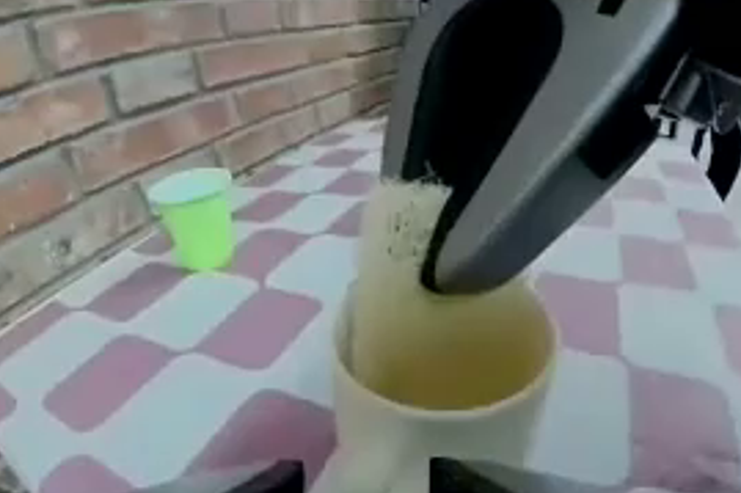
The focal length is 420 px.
how wide the cup at 188,202 is? In centimeters, please. Leave out the unit. Answer: 5.9
